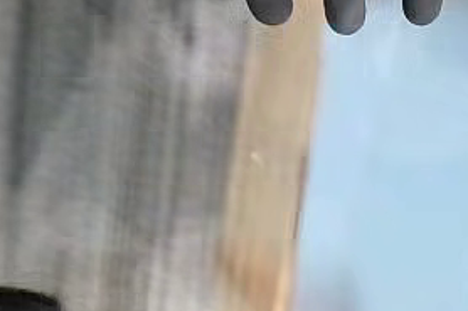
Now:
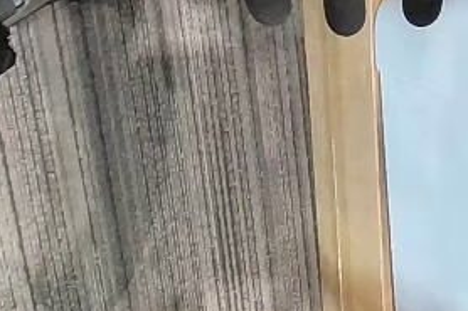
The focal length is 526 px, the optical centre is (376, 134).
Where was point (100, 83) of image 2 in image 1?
[30, 18]
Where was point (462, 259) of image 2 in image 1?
[368, 235]
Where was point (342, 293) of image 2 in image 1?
[238, 269]
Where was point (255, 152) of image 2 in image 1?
[176, 121]
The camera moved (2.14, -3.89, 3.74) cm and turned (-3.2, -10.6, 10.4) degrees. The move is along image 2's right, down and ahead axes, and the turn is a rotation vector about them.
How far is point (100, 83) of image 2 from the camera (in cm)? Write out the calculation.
Match in image 1: (30, 18)
Lens distortion: small
Corrected for the turn = (30, 18) rotated by (3.2, 10.6, -10.4) degrees = (137, 51)
Disparity in x = 137 - 100 = 37 px
Pixels from centre = 137 - 376 = -239 px
Depth = (focal length · move right - pixels from centre · move ahead) / disparity = (526 · 2.14 - (-239) · 3.74) / 37 = (1125.64 - (-893.86)) / 37 = 2019.5 / 37 = 54.6 cm
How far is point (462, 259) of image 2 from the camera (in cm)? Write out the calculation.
Match in image 1: (368, 235)
Lens distortion: small
Corrected for the turn = (368, 235) rotated by (3.2, 10.6, -10.4) degrees = (481, 197)
Disparity in y = 197 - 259 = -62 px
Pixels from centre = 197 - 134 = 63 px
Depth = (focal length · move down - pixels from centre · move ahead) / disparity = (526 · (-3.89) - 63 · 3.74) / (-62) = (-2046.14 - 235.62) / (-62) = -2281.76 / (-62) = 36.8 cm
